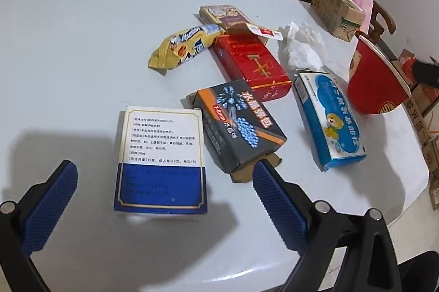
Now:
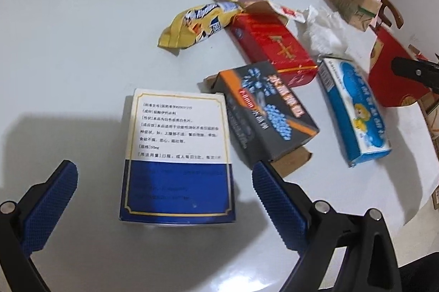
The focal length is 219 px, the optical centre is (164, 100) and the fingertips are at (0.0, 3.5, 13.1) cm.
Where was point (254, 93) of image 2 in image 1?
[227, 108]
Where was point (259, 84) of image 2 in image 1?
[232, 100]
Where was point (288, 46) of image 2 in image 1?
[264, 64]
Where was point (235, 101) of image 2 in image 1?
[210, 115]
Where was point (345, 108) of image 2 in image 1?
[318, 118]
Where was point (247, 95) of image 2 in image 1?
[220, 110]
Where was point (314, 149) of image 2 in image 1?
[282, 155]
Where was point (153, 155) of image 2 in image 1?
[141, 159]
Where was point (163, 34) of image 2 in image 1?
[152, 56]
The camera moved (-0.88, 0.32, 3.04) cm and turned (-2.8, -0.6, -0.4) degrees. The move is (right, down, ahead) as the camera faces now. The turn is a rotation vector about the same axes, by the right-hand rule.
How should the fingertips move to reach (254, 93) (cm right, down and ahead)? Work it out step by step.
Match in image 1: (227, 108)
Lens distortion: too large to triangulate
Depth by eye ≈ 13.8 cm
Right of the camera ≈ 6.1 cm
Down from the camera ≈ -0.5 cm
Offset = (right, down, depth) - fingertips = (6.1, -0.5, 13.8) - (0.0, 3.5, 13.1) = (6.1, -4.0, 0.7) cm
Would closing now pinch that exact spot? no
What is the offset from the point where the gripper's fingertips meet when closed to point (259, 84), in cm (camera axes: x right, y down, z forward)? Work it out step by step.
Match in image 1: (232, 100)
Lens distortion: too large to triangulate
Depth by eye ≈ 14.3 cm
Right of the camera ≈ 6.7 cm
Down from the camera ≈ -1.1 cm
Offset = (right, down, depth) - fingertips = (6.7, -1.1, 14.3) - (0.0, 3.5, 13.1) = (6.7, -4.6, 1.2) cm
Would closing now pinch that exact spot? no
